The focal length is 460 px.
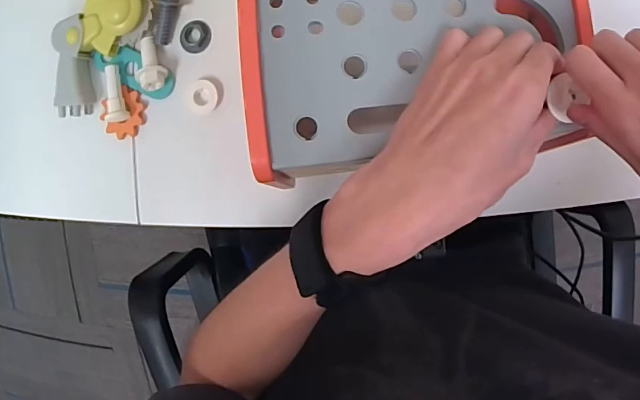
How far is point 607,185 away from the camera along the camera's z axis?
1.436 feet

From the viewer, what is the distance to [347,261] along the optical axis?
251mm

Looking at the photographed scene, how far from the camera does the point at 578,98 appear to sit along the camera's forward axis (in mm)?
255

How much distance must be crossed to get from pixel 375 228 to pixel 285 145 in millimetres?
91

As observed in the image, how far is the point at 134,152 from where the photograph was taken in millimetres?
457

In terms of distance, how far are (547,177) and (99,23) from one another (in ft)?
1.63

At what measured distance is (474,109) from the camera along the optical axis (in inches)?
8.97

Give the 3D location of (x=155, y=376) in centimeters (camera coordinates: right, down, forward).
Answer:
(-19.9, 20.9, 48.5)

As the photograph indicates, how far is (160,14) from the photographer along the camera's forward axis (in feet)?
1.38

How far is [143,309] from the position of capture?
47.6 centimetres

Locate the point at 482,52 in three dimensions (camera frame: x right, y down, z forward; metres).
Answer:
(0.096, -0.087, 0.250)

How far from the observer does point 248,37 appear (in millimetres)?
278

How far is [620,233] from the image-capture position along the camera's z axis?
446 millimetres

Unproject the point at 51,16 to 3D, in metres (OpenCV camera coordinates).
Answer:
(-0.301, -0.172, 0.403)
